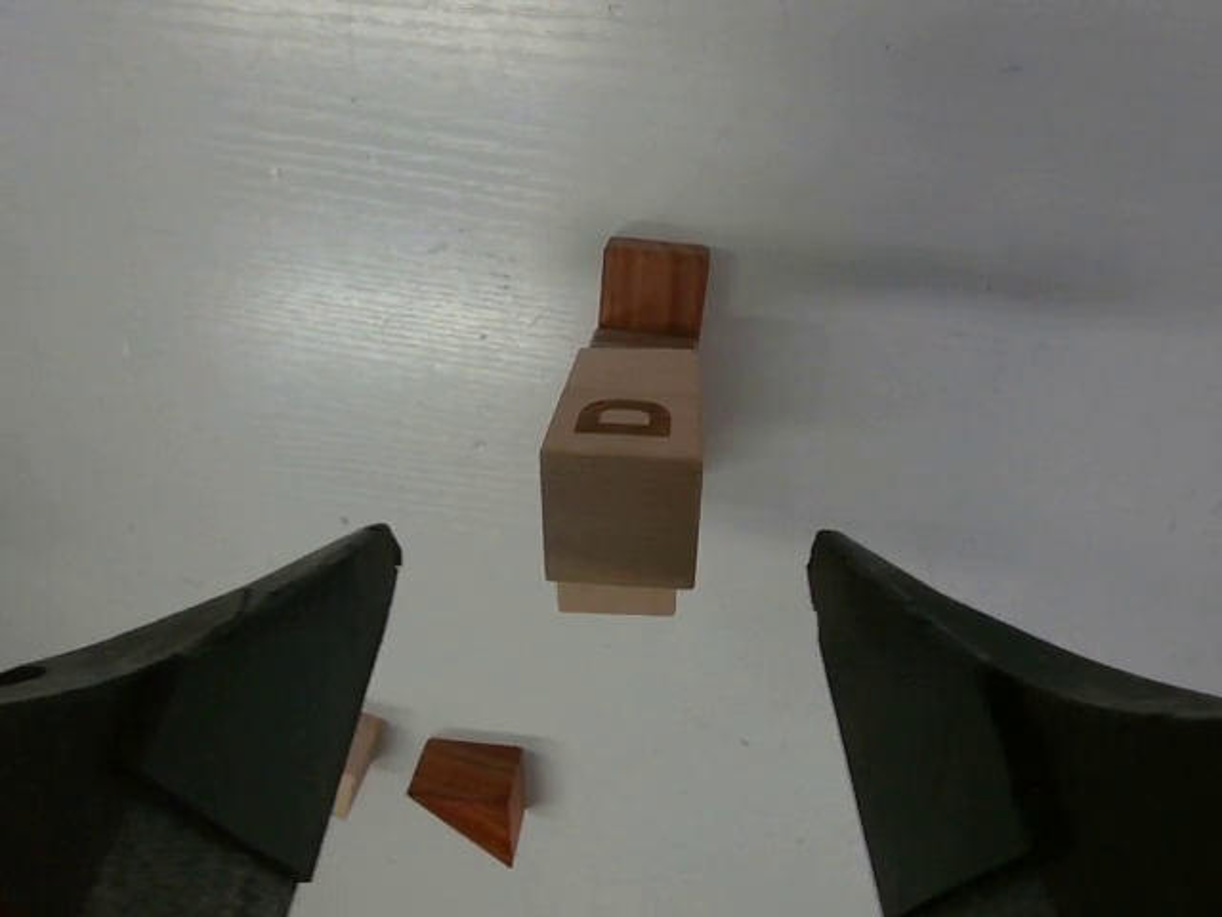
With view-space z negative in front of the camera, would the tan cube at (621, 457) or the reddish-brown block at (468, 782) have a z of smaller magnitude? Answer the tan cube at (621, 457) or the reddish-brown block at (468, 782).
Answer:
the tan cube
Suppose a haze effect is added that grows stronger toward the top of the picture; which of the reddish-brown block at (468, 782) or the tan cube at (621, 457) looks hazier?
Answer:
the tan cube
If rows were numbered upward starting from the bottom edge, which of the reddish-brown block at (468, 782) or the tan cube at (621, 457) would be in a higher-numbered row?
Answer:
the tan cube
